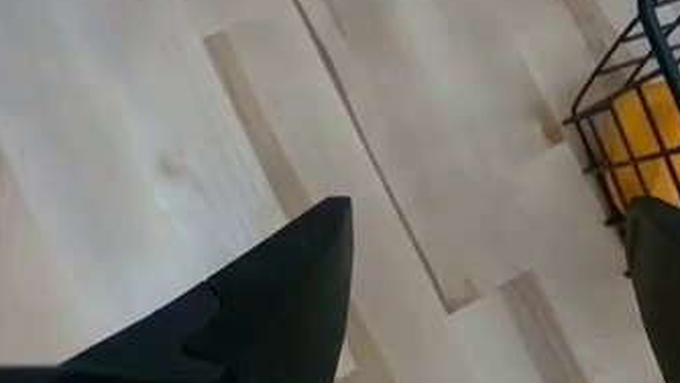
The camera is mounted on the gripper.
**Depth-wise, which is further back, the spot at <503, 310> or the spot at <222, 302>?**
That's the spot at <503, 310>.

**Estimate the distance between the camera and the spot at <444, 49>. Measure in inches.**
The depth is 11.9 inches.

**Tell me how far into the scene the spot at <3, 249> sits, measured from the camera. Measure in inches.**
Around 11.1 inches.

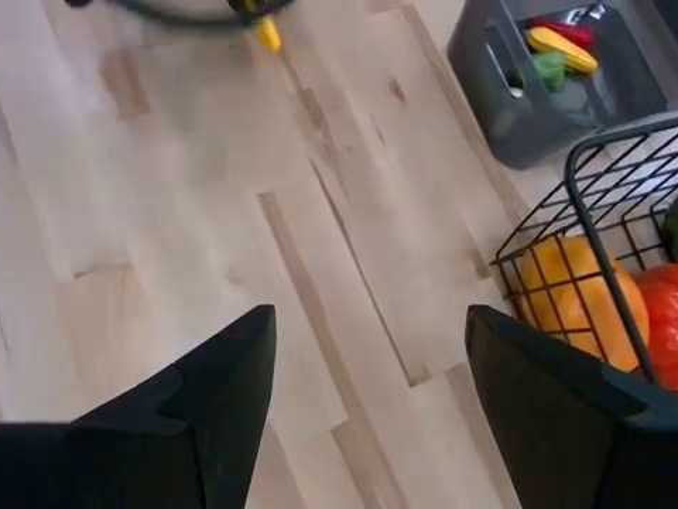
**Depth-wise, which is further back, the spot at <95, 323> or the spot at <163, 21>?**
That's the spot at <163, 21>.

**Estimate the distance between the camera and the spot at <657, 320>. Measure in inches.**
The depth is 11.0 inches.

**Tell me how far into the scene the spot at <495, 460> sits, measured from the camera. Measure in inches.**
Around 11.6 inches.

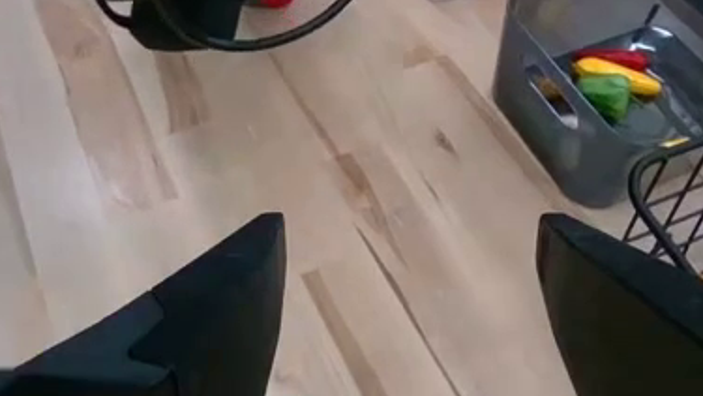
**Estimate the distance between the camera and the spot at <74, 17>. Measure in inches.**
The depth is 17.9 inches.

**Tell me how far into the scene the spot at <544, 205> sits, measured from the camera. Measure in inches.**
Around 15.5 inches.

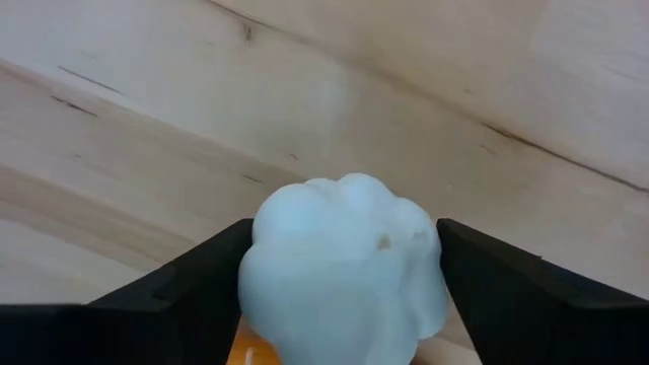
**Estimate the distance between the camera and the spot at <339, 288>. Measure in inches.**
The depth is 3.2 inches.

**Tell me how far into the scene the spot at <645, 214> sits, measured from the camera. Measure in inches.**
Around 4.2 inches.

